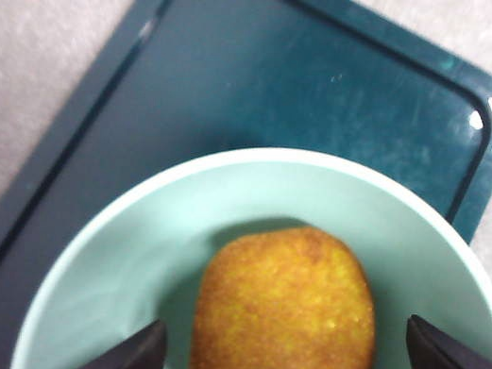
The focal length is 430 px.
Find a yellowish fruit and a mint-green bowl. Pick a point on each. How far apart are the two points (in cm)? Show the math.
Yellowish fruit: pixel (281, 339), depth ≈ 11.7 cm
Mint-green bowl: pixel (120, 275), depth ≈ 12.4 cm
Difference across the image ≈ 4.9 cm
Depth difference = 12.4 − 11.7 = 0.7 cm
Total distance = √(difference across the image² + depth difference²) = √(4.9² + 0.7²) = 4.9 cm
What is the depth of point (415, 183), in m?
0.17
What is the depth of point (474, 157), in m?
0.18
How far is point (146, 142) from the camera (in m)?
0.17
